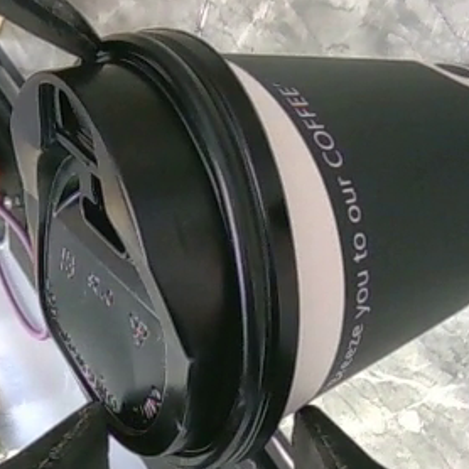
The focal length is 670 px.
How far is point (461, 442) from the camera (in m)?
0.227
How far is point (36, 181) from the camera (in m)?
0.150
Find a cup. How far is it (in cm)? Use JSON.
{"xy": [257, 223], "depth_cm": 10.6}
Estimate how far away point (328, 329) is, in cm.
11.7
